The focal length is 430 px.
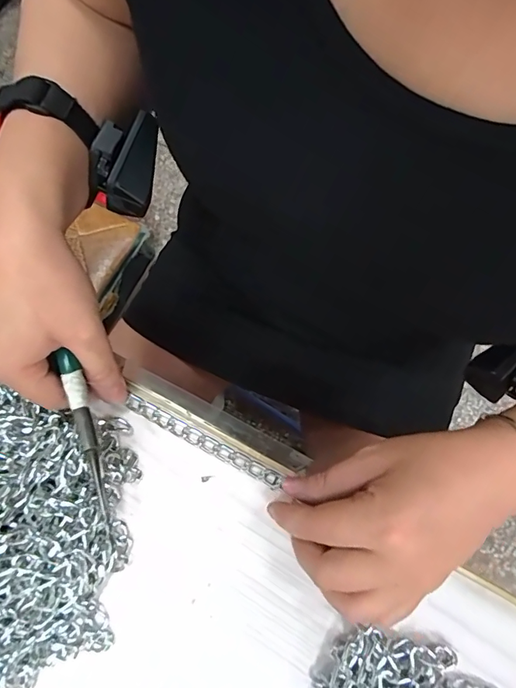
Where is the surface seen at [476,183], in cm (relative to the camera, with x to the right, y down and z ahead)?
(21.3, -15.6, 42.0)

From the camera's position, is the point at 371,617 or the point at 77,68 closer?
the point at 371,617

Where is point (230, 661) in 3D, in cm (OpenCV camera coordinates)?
(-1.7, 20.0, 26.4)

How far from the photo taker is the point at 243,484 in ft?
0.96

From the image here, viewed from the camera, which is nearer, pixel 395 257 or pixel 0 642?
pixel 0 642

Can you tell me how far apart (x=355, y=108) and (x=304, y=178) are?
0.08 m

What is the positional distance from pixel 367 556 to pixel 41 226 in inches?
10.03

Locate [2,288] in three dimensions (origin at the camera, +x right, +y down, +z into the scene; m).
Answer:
(-0.146, -0.032, 0.250)

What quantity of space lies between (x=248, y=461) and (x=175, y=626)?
113 millimetres

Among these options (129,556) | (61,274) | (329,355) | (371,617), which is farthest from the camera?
(329,355)

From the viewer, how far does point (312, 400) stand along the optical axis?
1.632 ft

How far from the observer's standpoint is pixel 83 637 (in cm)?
26.4

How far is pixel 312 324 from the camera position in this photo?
51.0 centimetres

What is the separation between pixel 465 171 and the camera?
0.42 m

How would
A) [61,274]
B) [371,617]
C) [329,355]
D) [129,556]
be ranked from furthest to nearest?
1. [329,355]
2. [129,556]
3. [61,274]
4. [371,617]

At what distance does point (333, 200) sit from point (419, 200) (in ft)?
0.30

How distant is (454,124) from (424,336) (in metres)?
0.21

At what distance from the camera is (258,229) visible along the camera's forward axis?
1.675 ft

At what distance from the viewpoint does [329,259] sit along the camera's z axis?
0.50m

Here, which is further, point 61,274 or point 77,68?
point 77,68

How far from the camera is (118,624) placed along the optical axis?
268mm

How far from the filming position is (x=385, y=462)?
247 millimetres

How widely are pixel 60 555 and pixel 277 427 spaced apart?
0.83 m
